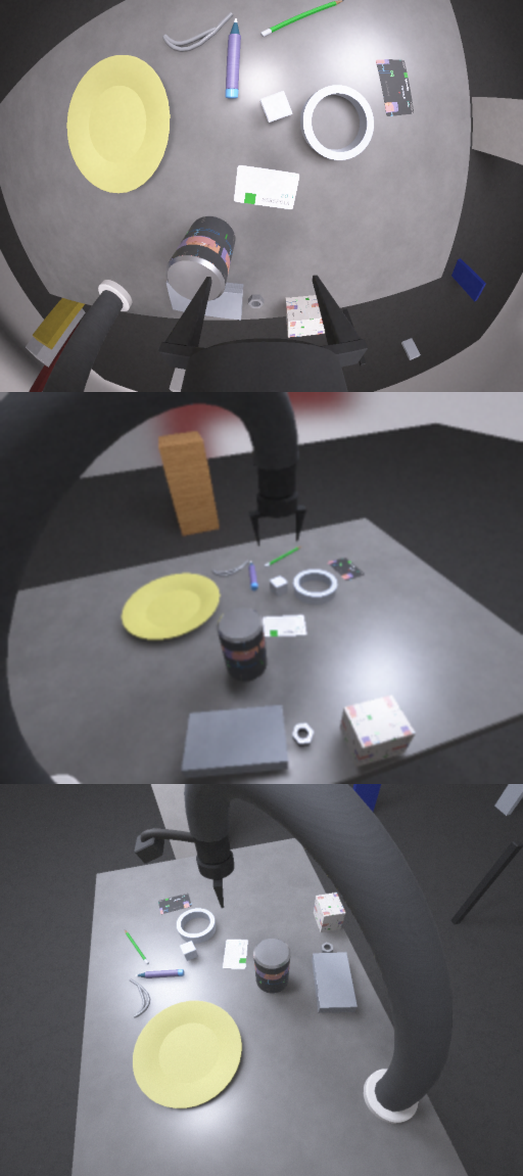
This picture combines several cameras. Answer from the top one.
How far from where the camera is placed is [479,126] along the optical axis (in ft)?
2.859

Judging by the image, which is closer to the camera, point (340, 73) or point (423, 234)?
point (340, 73)

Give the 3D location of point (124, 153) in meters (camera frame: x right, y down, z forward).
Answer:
(-0.212, -0.065, 0.282)

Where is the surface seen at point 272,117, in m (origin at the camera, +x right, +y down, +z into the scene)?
(0.013, -0.092, 0.241)

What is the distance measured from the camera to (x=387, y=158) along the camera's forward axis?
283 mm

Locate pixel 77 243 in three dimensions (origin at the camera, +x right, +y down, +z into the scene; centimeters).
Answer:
(-41.5, 10.7, 35.2)

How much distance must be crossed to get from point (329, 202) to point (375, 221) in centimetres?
9.3

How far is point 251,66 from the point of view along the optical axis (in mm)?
246

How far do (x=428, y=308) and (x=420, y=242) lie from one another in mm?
2167

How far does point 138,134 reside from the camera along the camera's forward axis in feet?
0.894

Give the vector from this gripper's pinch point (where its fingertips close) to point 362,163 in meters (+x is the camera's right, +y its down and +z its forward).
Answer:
(0.146, -0.097, 0.166)

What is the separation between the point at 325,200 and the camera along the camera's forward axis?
1.010 ft

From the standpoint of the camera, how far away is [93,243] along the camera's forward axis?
34.8 cm

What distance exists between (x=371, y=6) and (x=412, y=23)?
77 mm

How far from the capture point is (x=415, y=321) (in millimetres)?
1615

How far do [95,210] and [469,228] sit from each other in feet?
7.519

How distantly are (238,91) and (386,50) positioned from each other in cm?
22.8

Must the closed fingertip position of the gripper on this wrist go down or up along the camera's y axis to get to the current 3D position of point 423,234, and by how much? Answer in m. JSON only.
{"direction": "down", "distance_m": 0.024}

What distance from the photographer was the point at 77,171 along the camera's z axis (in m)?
0.296

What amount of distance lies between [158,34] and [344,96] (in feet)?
0.910

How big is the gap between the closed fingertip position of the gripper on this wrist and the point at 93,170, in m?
0.335

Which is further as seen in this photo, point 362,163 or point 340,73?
point 362,163

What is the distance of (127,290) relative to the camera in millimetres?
389

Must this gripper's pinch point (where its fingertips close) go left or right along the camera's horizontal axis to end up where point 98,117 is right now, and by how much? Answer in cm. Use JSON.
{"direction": "left", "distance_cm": 26.2}

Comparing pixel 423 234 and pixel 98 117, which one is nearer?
pixel 98 117
